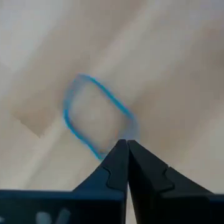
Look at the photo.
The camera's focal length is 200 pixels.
Of pixel column 69, row 170 and pixel column 117, row 148, the more remote from the camera is pixel column 69, row 170.
From the lens, pixel column 182, row 66 is about 15.0 cm away.
The depth of pixel column 155, row 165 is 7.5 cm.
As the crow flies, pixel column 15, row 159 to pixel column 155, row 165 is 12.5 cm.
